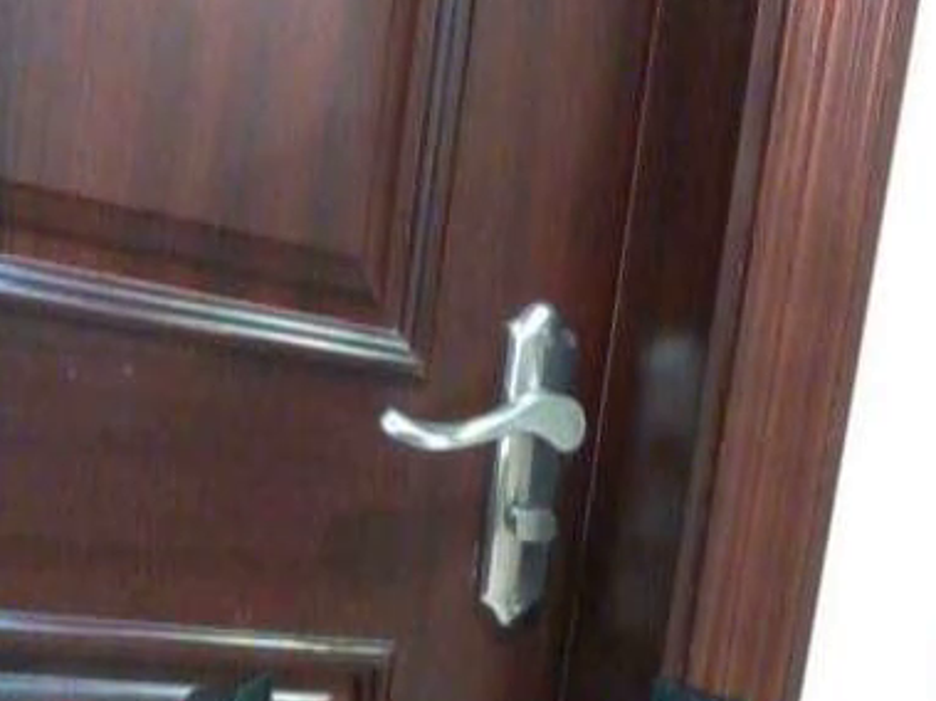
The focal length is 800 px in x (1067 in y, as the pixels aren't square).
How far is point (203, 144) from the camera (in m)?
0.413
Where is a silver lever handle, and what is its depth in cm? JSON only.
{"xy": [547, 415], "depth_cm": 44.4}
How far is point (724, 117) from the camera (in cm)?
40.9
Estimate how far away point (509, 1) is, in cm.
44.0
